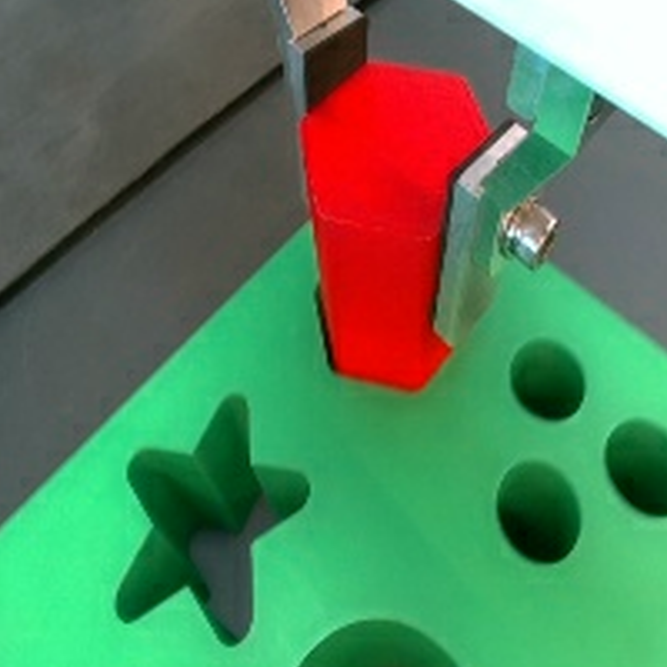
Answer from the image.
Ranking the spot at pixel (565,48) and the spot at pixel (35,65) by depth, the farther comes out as the spot at pixel (35,65).
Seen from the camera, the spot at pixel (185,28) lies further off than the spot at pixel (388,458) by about 15.6 centimeters.
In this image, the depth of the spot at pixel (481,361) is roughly 15.8 centimeters.
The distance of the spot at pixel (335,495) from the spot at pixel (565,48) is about 10.2 centimeters.
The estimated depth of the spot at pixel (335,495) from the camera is 14.6 centimeters.
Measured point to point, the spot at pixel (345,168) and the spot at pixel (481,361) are 6.4 centimeters apart.
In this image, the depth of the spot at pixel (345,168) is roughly 12.8 centimeters.
